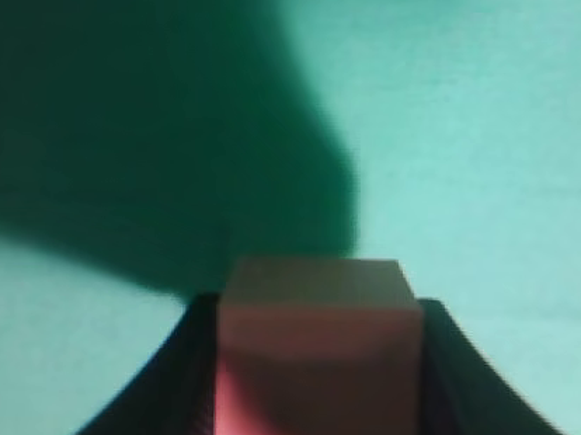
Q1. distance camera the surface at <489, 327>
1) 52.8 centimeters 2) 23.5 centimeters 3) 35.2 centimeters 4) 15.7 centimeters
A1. 4

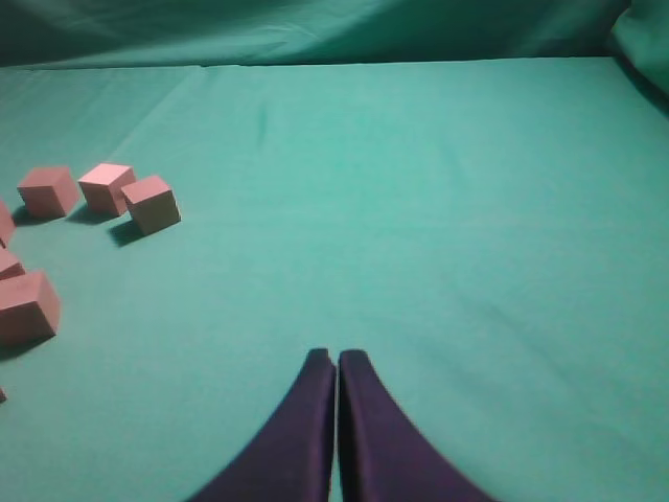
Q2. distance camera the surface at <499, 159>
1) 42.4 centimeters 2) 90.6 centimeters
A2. 1

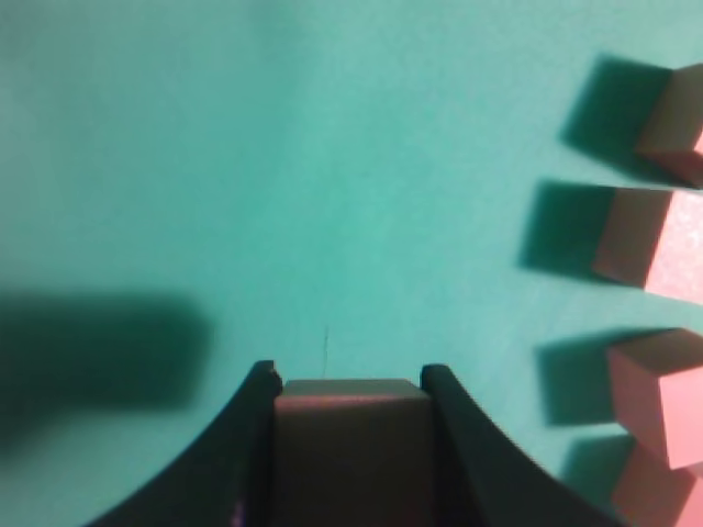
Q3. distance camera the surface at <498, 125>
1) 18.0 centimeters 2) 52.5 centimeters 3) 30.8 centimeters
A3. 1

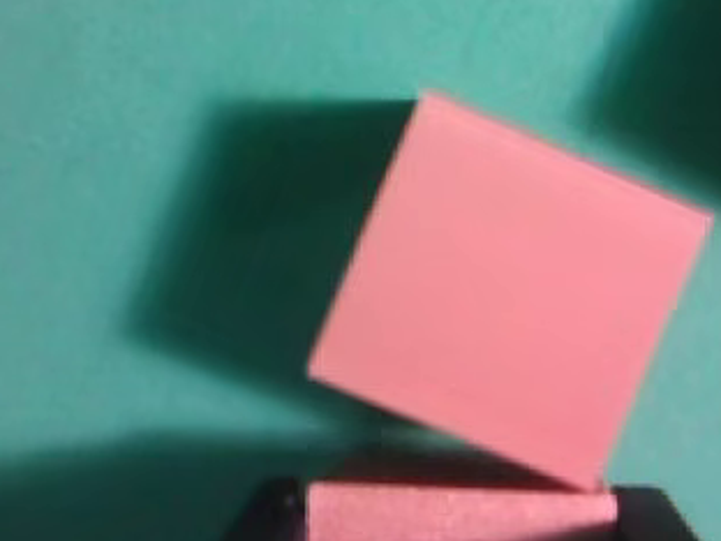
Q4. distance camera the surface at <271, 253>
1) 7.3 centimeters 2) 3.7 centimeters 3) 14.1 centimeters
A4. 3

